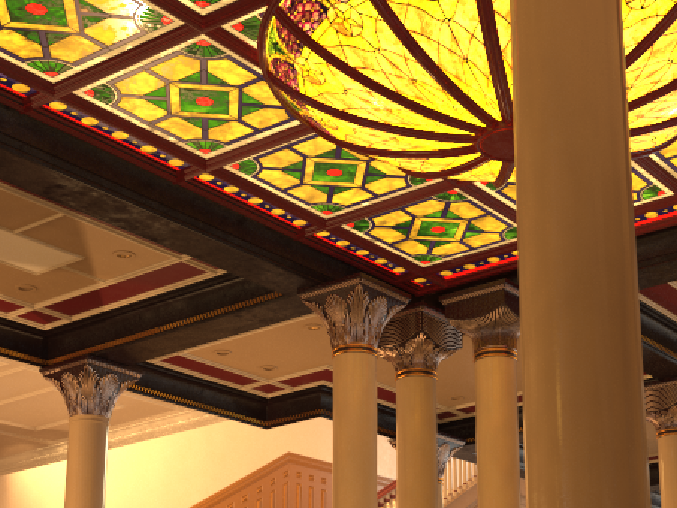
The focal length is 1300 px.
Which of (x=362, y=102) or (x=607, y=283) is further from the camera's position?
(x=362, y=102)

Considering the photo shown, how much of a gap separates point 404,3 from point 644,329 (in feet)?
19.9

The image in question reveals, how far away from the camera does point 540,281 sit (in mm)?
3663

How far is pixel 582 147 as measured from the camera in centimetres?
376

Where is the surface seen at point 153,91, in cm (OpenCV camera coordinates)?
(-113, -98, 863)

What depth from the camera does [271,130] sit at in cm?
905

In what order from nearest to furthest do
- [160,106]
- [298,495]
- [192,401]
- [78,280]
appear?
[160,106], [78,280], [192,401], [298,495]

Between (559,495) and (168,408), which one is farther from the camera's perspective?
(168,408)

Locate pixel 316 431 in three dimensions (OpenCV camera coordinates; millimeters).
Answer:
(-363, 3087, 22915)

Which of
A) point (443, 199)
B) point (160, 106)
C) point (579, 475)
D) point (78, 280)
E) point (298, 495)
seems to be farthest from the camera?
point (298, 495)

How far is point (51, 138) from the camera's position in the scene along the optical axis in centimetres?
900

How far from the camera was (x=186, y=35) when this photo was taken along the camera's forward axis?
7939 mm

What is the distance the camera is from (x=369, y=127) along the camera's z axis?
797 cm

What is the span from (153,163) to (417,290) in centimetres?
303

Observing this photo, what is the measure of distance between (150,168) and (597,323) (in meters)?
6.32

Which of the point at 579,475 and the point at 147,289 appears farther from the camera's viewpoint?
the point at 147,289

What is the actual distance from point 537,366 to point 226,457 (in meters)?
17.9

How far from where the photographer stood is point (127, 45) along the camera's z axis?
26.7 feet

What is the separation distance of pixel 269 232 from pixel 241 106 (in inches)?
71.1

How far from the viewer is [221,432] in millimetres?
21169

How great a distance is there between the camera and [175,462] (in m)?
20.3

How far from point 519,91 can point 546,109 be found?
15cm

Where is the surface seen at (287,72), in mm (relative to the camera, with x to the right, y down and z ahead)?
(-288, -1039, 7974)
